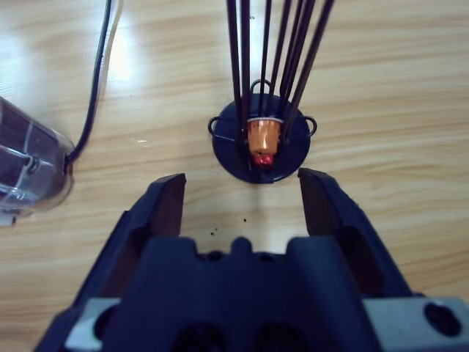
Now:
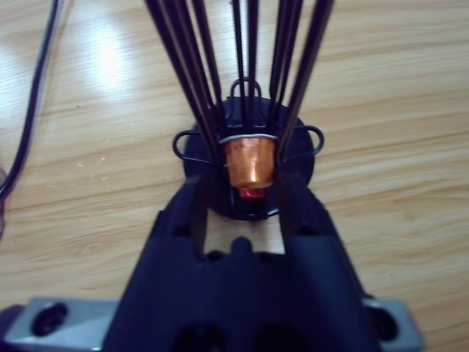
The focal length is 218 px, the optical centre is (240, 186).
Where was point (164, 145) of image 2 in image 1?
[196, 128]
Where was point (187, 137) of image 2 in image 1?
[217, 121]
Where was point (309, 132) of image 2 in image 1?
[307, 121]
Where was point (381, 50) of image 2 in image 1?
[367, 60]
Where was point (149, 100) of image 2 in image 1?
[185, 93]
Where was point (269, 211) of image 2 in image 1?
[275, 177]
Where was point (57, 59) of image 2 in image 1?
[111, 56]
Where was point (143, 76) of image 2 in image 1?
[180, 74]
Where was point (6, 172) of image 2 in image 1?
[74, 143]
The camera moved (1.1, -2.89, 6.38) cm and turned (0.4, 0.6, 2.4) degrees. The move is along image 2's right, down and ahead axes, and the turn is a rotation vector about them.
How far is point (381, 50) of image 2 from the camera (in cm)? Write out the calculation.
Match in image 1: (367, 60)
Lens distortion: small
Without the rotation = (367, 60) rotated by (-0.4, -0.6, -2.4) degrees = (358, 58)
Parallax in x = 358 - 381 = -23 px
Pixels from centre = 358 - 240 = 118 px
Depth = (focal length × move right - pixels from centre × move ahead) / parallax = (218 × 1.1 - 118 × 6.38) / (-23) = (239.8 - 752.84) / (-23) = -513.04 / (-23) = 22.3 cm
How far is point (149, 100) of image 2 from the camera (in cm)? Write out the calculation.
Match in image 1: (185, 93)
Lens distortion: small
Without the rotation = (185, 93) rotated by (-0.4, -0.6, -2.4) degrees = (179, 97)
Parallax in x = 179 - 149 = 30 px
Pixels from centre = 179 - 240 = -61 px
Depth = (focal length × move right - pixels from centre × move ahead) / parallax = (218 × 1.1 - (-61) × 6.38) / 30 = (239.8 - (-389.18)) / 30 = 628.98 / 30 = 21.0 cm
